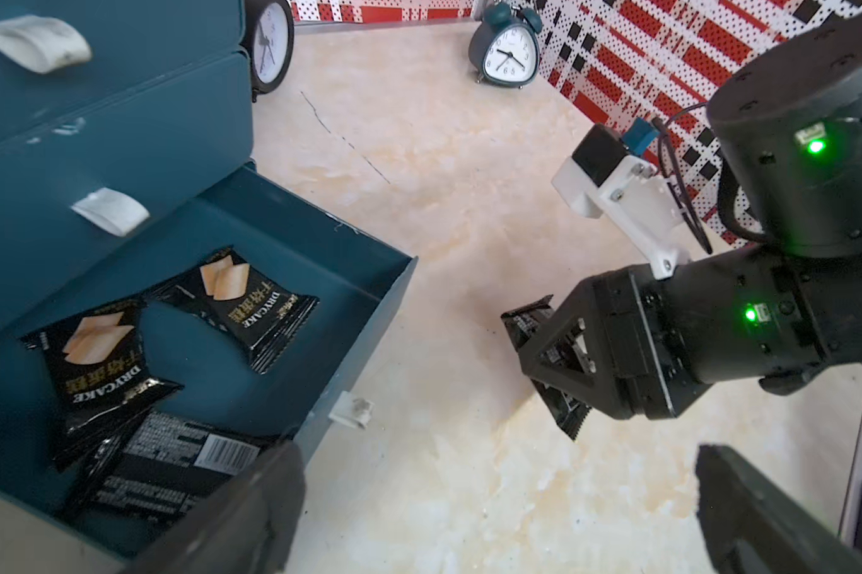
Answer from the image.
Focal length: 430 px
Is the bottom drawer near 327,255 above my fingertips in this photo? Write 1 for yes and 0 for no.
1
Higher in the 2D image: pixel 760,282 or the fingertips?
pixel 760,282
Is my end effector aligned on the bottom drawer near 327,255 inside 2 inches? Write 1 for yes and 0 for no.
0
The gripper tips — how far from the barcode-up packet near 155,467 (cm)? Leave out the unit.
21.6
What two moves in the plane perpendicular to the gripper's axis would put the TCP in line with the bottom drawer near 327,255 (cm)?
left 12.4, then down 7.0
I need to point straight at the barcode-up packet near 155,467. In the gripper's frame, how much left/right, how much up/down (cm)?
left 17.0, then down 10.8
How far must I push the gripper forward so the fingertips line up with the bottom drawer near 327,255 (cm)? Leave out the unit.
20.9
